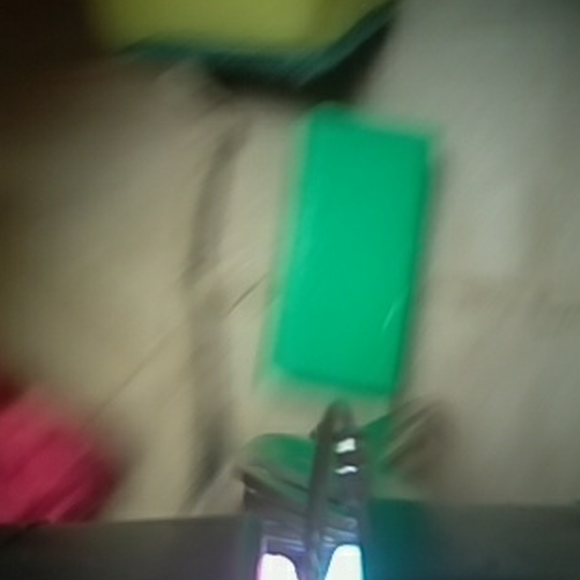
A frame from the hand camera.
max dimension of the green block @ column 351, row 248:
6.0 centimeters
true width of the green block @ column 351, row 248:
3.0 centimeters
